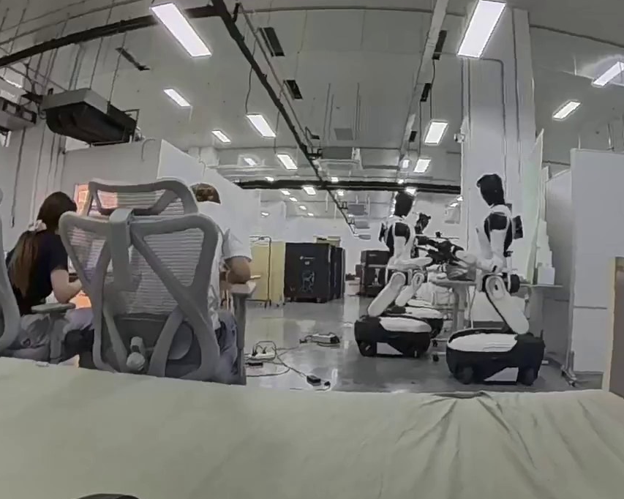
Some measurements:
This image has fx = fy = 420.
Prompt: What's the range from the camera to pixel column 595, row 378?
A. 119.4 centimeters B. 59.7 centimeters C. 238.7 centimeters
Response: C

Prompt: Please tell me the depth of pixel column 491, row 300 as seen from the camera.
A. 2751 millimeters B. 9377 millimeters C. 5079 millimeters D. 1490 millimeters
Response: A

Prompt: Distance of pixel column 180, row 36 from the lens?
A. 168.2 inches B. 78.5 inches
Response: A

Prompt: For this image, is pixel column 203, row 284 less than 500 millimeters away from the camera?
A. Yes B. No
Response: B

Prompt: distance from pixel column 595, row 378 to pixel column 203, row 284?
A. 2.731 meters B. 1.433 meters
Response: A

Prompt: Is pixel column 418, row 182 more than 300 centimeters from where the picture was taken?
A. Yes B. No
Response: A

